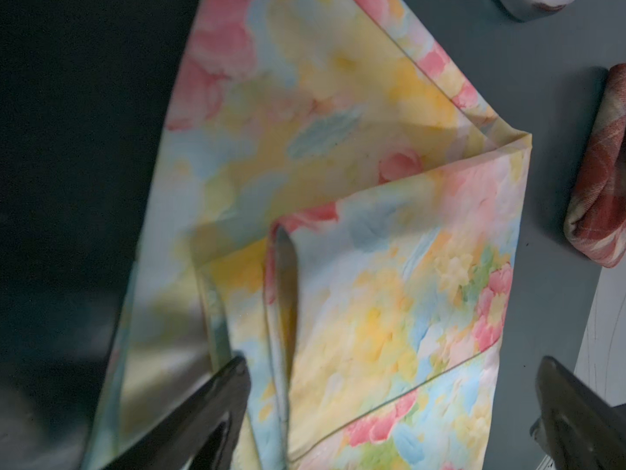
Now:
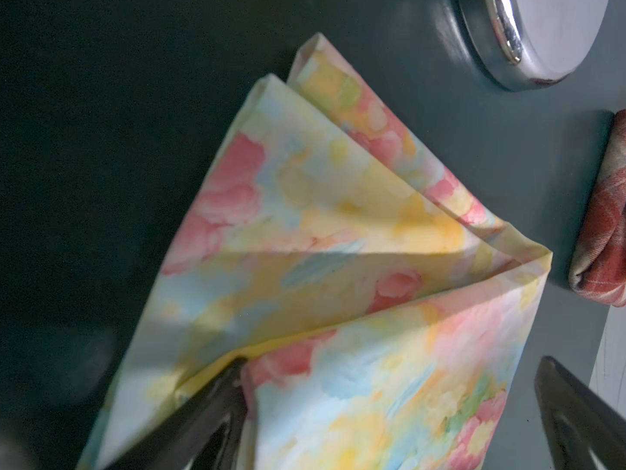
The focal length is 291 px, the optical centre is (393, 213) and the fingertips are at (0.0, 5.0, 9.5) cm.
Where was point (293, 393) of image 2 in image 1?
[326, 237]
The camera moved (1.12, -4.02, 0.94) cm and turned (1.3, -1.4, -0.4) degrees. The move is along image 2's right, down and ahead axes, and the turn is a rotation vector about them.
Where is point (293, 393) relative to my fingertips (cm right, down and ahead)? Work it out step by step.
Match in image 1: (326, 237)
Lens distortion: small
With the camera's turn undone = (326, 237) rotated by (-1.3, 1.4, 0.4) degrees = (333, 243)
Disparity in y = 243 - 393 = -150 px
Pixels from centre = 243 - 213 = 30 px
Depth = (focal length · move down - pixels from centre · move ahead) / disparity = (291 · (-4.02) - 30 · 0.94) / (-150) = (-1169.82 - 28.2) / (-150) = -1198.02 / (-150) = 8.0 cm
Right of the camera ≈ -2.7 cm
Down from the camera ≈ 4.6 cm
From the fingertips = (right, down, depth) - fingertips = (-2.7, 4.6, 8.0) - (0.0, 5.0, 9.5) = (-2.7, -0.4, -1.5) cm
Would closing now pinch that exact spot? maybe
